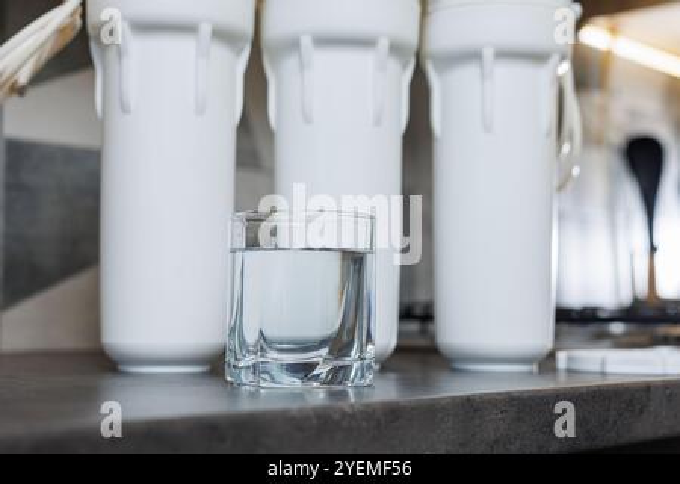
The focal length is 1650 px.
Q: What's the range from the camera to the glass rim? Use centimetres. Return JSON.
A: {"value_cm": 87.8}
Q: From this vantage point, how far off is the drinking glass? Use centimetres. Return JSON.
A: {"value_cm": 87.5}
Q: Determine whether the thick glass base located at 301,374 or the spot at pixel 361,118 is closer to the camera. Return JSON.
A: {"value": "thick glass base located at 301,374"}
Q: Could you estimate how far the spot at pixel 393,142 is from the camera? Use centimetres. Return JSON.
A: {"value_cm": 105.3}
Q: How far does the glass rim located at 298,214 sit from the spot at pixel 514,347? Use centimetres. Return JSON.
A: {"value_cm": 23.6}
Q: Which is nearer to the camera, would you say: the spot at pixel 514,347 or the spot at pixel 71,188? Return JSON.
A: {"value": "spot at pixel 514,347"}
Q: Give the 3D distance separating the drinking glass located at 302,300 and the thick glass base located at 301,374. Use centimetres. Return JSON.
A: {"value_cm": 4.0}
